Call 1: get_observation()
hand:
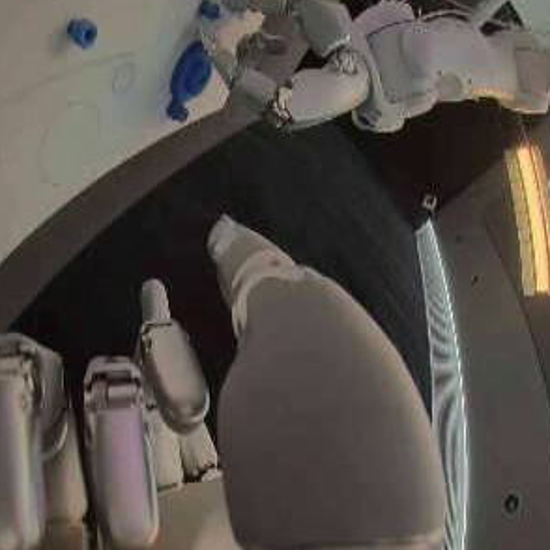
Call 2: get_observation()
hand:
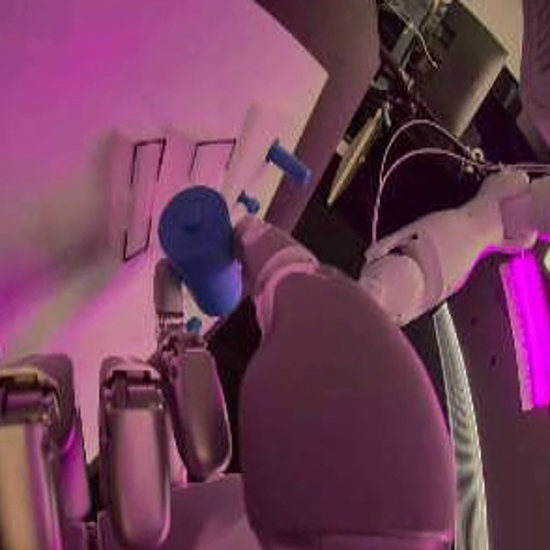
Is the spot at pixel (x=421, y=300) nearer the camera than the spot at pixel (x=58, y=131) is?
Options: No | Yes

No

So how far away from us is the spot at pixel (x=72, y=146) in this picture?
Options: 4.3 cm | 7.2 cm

7.2 cm

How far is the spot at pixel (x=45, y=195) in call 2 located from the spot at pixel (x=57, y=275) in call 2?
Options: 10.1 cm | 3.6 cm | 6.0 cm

3.6 cm

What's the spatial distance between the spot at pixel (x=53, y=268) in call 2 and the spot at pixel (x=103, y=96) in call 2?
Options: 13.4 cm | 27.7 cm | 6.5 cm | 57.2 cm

6.5 cm

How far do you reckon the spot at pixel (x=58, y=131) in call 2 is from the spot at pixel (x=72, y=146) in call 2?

0.8 cm

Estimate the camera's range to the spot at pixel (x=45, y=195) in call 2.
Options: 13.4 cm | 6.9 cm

6.9 cm

